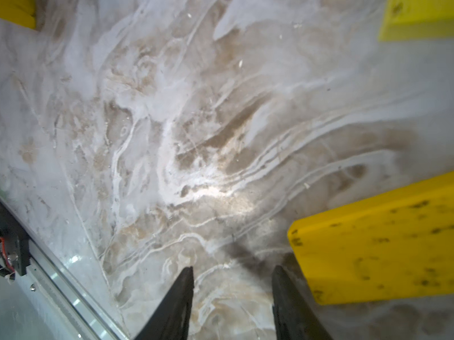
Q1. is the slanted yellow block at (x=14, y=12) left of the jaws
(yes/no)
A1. Yes

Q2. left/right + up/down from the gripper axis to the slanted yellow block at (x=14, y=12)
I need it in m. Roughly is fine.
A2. Left: 0.19 meters / up: 0.13 meters

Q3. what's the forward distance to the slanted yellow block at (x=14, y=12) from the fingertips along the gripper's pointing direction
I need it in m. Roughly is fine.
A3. 0.14 meters

